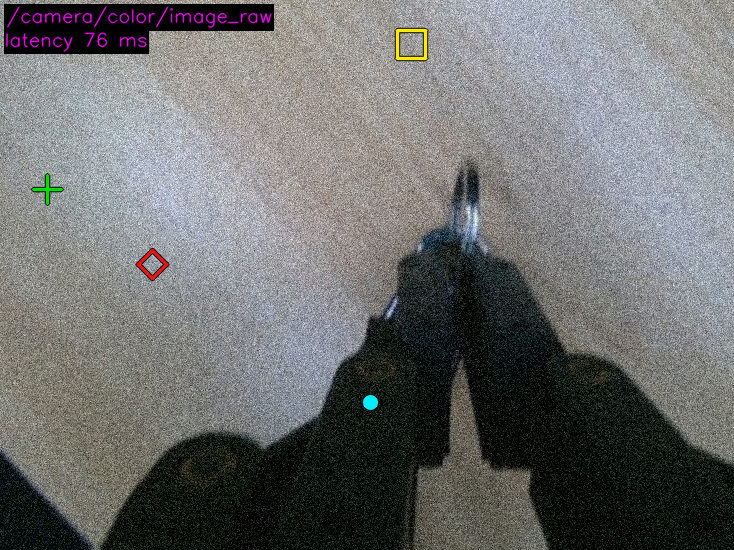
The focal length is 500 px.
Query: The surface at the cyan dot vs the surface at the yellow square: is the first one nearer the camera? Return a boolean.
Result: True
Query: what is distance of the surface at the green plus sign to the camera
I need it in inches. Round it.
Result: About 5 inches.
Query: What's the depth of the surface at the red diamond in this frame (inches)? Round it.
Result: Its depth is about 5 inches.
